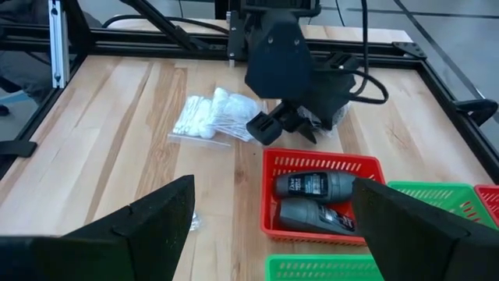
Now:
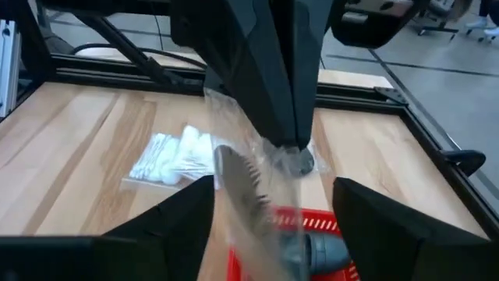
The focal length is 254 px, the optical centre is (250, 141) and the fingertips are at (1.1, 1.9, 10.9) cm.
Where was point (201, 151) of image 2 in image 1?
[231, 108]
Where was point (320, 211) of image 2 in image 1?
[335, 153]
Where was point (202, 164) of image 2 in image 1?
[232, 120]
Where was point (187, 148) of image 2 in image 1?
[219, 107]
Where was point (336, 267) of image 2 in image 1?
[346, 198]
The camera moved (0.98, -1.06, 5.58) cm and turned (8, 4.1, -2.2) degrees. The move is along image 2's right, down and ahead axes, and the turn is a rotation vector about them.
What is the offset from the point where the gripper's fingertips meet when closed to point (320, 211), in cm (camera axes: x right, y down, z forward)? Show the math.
Match in image 1: (335, 153)
Lens distortion: small
Corrected for the turn = (335, 153) rotated by (-8, -4.1, 2.2) degrees = (315, 191)
Disparity in y = 191 - 211 = -20 px
Pixels from centre = 191 - 141 = 50 px
Depth = (focal length · move down - pixels from centre · move ahead) / disparity = (254 · (-1.06) - 50 · 5.58) / (-20) = (-269.24 - 279) / (-20) = -548.24 / (-20) = 27.4 cm
Right of the camera = (x - centre x) · depth / focal length = (320 - 250) · 27.4 / 254 = 7.6 cm
Down from the camera = (y - centre y) · depth / focal length = (211 - 141) · 27.4 / 254 = 7.6 cm
Offset = (right, down, depth) - fingertips = (7.6, 7.6, 27.4) - (1.1, 1.9, 10.9) = (6.5, 5.7, 16.5) cm
Would closing now pinch that exact spot? no
